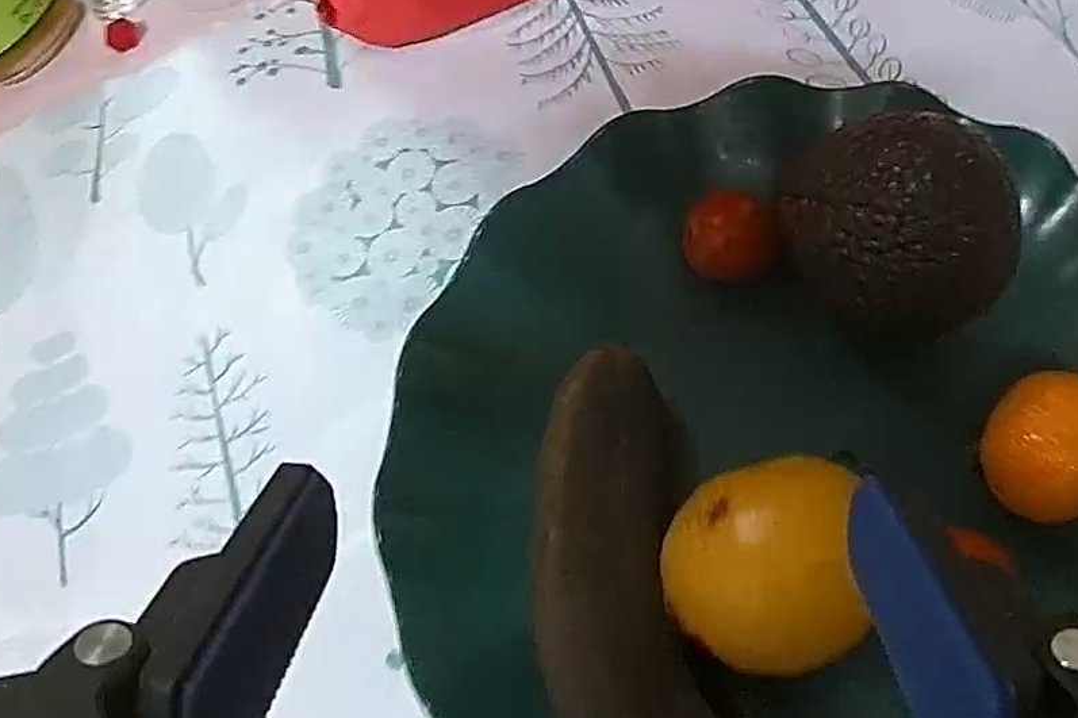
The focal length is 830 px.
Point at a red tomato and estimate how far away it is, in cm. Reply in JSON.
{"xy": [725, 229], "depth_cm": 22.9}
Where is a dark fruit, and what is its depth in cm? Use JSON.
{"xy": [898, 210], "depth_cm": 19.7}
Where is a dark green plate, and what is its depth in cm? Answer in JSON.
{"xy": [575, 258], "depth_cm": 24.5}
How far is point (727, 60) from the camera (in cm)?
29.6
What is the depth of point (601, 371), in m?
0.214
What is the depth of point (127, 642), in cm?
7.0
